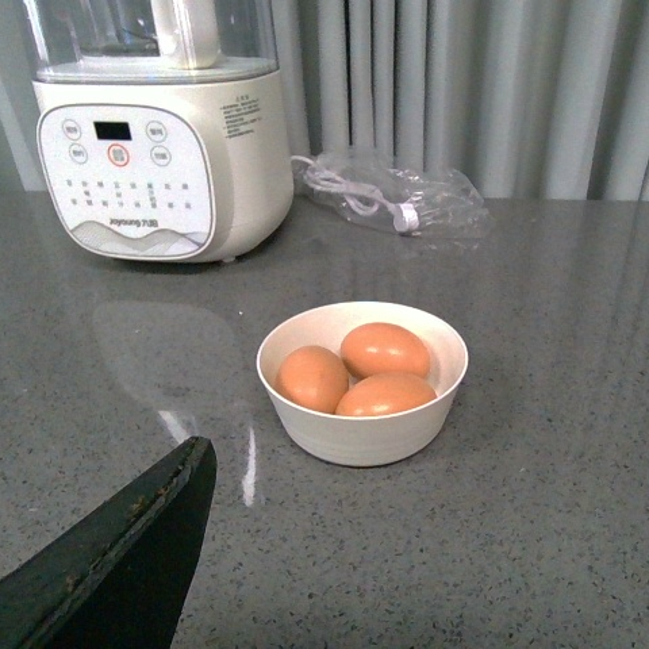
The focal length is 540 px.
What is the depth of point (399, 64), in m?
0.640
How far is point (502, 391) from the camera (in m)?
0.348
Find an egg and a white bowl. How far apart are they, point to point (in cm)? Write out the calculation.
Egg: at (388, 392), depth ~ 27.7 cm
White bowl: at (341, 440), depth ~ 27.1 cm
Gap across the image ~ 3.3 cm
Depth gap = 27.7 - 27.1 = 0.6 cm
Straight-line distance = sqrt(gap across the image**2 + depth gap**2) = sqrt(3.3**2 + 0.6**2) = 3.4 cm
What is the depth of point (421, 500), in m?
0.269
